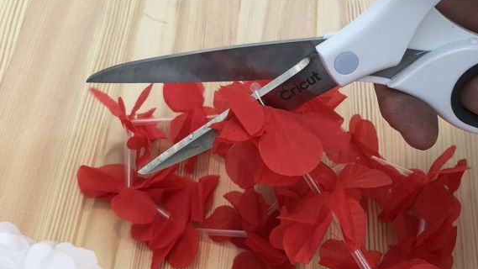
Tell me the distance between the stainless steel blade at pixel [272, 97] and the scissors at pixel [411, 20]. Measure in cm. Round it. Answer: 6 centimeters
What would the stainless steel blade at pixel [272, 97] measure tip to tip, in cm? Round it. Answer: 12 centimeters
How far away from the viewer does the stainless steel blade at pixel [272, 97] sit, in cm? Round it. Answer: 37 centimeters
